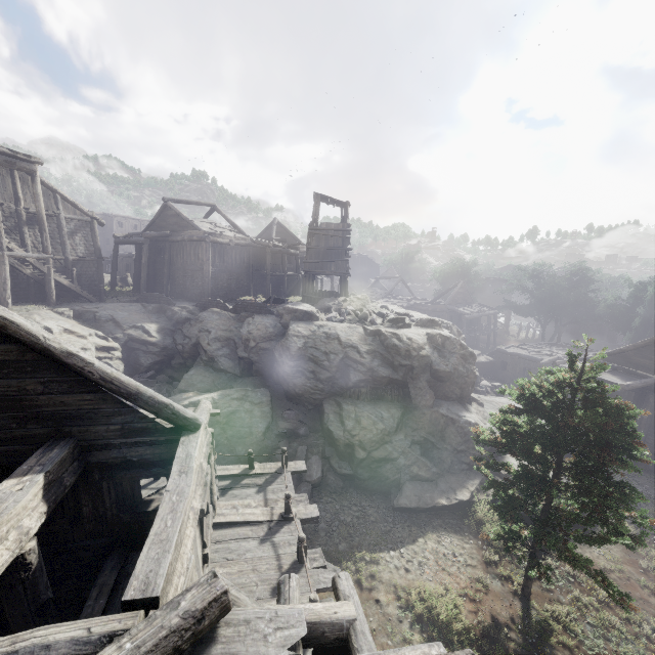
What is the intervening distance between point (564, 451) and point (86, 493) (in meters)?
11.6

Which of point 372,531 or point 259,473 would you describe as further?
point 372,531

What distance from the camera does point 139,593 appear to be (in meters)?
3.75

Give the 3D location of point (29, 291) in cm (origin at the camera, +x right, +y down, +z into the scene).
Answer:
(-1933, -235, 2122)

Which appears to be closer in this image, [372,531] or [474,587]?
[474,587]

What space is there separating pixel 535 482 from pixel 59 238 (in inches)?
1172

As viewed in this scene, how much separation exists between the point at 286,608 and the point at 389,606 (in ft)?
25.7

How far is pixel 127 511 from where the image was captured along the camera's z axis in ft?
25.4

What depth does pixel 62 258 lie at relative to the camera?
75.5ft

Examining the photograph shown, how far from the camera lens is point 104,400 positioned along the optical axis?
6.94 meters

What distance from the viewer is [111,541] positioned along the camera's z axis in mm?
7898

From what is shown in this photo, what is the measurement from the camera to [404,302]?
141ft

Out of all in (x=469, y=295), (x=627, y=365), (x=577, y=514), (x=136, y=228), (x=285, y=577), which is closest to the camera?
(x=285, y=577)

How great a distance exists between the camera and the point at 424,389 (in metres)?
16.5

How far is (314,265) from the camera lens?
1050 inches

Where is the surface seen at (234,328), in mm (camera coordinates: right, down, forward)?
(-6191, 34, 21891)

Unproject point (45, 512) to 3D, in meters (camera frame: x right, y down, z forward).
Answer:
(-4.84, 3.17, 5.62)

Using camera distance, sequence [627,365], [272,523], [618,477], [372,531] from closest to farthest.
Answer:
[272,523], [372,531], [618,477], [627,365]

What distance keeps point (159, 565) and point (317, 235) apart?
80.7 ft

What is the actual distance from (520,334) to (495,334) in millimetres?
14704

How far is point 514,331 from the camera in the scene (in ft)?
199

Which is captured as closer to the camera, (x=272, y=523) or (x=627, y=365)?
(x=272, y=523)

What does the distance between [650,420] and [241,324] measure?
2507 centimetres
